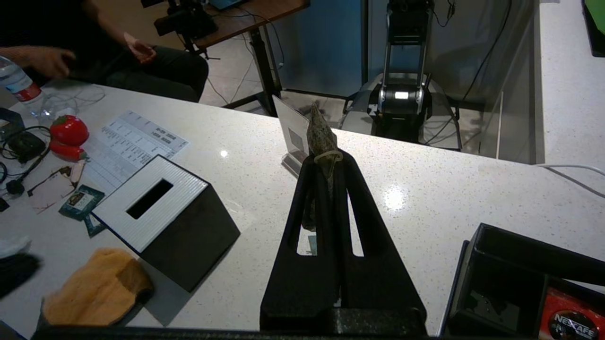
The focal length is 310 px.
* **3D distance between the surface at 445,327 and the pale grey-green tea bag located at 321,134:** 394 mm.
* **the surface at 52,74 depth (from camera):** 1077 mm.
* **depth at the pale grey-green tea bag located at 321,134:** 132 mm.
